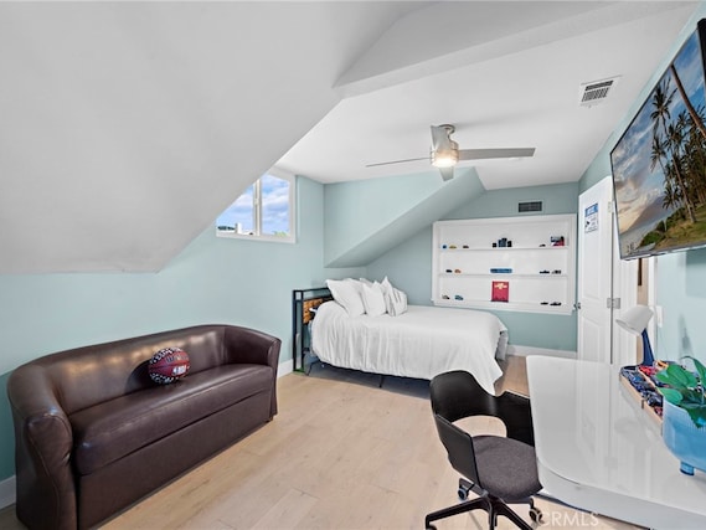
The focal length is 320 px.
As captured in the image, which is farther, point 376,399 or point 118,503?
point 376,399

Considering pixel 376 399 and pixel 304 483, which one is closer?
pixel 304 483

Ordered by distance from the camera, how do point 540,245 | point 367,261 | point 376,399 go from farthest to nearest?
point 367,261, point 540,245, point 376,399

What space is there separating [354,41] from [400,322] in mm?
2639

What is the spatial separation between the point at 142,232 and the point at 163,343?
2.79 ft

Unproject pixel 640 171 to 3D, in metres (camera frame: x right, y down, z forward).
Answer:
(1.29, -0.42, 1.37)

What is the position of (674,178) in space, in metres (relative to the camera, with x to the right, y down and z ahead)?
(1.16, -0.31, 1.09)

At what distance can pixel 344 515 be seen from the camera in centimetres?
171

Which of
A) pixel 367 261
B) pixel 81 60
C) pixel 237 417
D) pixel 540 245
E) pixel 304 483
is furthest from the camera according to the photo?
pixel 367 261

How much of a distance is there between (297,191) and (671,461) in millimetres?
3989

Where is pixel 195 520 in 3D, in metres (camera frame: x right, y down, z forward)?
(-0.81, 1.33, 1.72)

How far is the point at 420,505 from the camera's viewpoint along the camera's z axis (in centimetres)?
175

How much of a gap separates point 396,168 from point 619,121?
2.08 metres

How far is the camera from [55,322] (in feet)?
7.00

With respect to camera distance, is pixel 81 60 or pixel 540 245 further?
pixel 540 245

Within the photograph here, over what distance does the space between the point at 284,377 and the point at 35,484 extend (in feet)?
7.65

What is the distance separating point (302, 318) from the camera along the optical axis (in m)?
4.02

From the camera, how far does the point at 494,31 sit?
4.35ft

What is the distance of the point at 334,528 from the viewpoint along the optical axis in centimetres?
163

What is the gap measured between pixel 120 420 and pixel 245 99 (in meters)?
1.75

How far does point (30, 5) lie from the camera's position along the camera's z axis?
3.22 feet

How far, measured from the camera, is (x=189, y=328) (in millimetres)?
2796

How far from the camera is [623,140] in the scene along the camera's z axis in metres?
1.56
